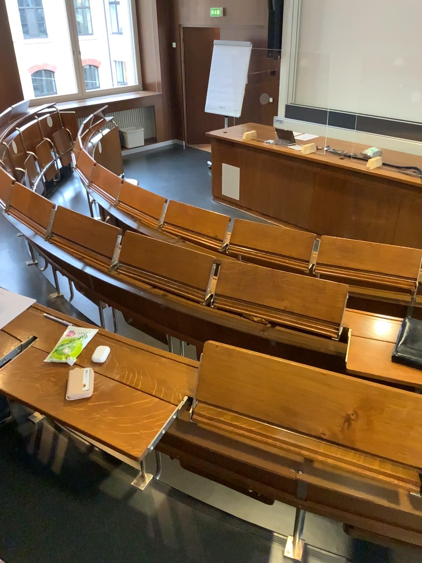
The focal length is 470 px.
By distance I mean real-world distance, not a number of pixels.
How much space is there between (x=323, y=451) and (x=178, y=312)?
138 cm

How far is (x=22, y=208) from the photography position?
299 centimetres

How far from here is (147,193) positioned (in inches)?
134

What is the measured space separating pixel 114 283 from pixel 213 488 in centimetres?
114

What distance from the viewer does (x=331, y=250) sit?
2656 millimetres

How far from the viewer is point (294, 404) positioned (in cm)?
115

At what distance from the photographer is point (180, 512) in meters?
1.80

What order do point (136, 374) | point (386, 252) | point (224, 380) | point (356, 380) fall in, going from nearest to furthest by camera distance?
point (356, 380)
point (224, 380)
point (136, 374)
point (386, 252)

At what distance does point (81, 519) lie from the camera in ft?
5.89

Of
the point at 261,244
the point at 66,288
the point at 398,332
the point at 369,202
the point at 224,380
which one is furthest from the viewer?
the point at 369,202

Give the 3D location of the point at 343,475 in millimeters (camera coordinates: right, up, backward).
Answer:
(325, -488, -1146)

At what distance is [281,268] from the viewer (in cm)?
283

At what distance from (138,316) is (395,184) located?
3.04 meters

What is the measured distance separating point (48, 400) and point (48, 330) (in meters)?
0.33

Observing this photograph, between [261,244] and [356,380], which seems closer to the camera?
[356,380]

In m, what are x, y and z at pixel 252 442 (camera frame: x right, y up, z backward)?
(0.11, -0.43, -1.22)

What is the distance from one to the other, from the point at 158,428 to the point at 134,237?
1355mm

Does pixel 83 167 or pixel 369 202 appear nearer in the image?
pixel 83 167

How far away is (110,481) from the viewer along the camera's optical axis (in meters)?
1.93

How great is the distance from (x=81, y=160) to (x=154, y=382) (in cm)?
339

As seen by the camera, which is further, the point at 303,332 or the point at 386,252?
the point at 386,252

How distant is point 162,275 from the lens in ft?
7.35

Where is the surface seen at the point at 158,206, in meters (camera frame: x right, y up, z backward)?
(-0.37, 0.49, -3.33)
